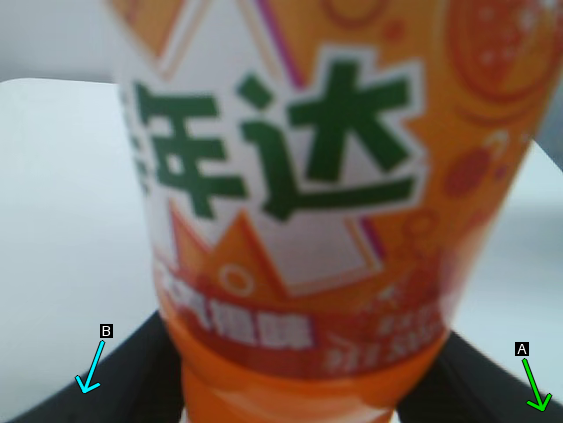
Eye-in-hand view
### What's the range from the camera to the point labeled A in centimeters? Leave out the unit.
6.7

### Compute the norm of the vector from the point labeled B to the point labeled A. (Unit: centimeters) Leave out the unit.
7.5

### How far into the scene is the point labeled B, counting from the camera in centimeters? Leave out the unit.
7.5

